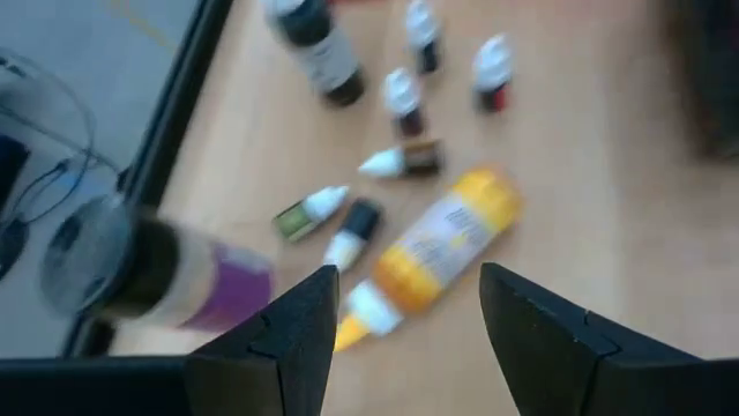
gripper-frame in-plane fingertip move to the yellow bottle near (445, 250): right 0.02 m / down 0.02 m
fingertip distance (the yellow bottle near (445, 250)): 0.07 m
